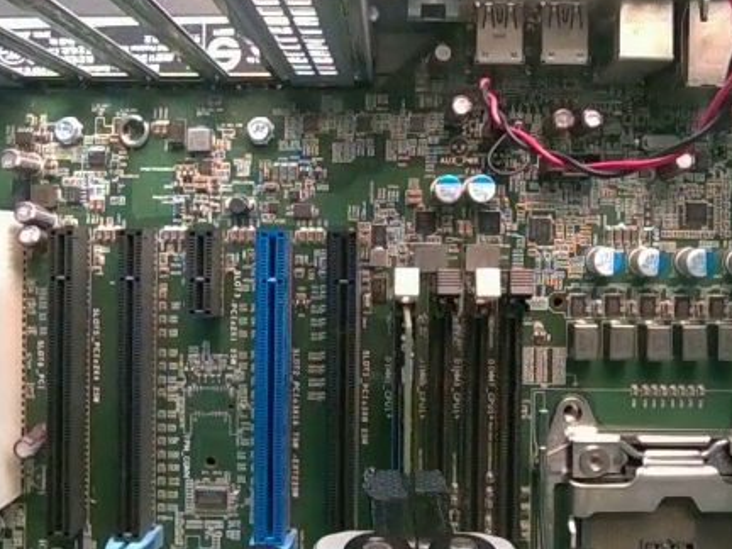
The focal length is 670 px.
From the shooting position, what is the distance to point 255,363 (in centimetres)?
20.0

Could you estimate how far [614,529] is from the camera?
0.650 feet

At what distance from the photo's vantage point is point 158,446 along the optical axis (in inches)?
8.10

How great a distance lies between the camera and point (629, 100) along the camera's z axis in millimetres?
194

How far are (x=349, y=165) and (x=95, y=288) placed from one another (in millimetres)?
86

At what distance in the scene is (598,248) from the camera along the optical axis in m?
0.191

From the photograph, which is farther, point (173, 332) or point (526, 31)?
point (173, 332)

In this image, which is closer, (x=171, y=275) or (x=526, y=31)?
(x=526, y=31)

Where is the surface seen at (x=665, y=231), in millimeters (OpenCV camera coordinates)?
(89, -13, 196)

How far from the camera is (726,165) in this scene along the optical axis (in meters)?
0.195

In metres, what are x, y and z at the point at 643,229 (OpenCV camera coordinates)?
(0.082, -0.013, 0.196)

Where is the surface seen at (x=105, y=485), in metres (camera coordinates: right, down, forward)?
(-0.079, 0.064, 0.207)

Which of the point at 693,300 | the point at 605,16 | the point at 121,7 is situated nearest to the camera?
the point at 121,7

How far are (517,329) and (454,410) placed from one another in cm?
3.0

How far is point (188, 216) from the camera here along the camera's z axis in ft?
0.661

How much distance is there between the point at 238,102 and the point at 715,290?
0.154 metres

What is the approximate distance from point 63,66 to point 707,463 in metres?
0.216

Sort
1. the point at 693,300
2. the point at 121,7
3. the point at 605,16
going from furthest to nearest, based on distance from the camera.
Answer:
the point at 693,300 → the point at 605,16 → the point at 121,7

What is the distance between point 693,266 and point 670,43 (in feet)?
0.208

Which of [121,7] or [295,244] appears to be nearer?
[121,7]

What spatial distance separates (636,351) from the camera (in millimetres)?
194

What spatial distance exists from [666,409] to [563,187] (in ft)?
0.239

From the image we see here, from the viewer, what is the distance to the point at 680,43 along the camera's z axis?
168mm
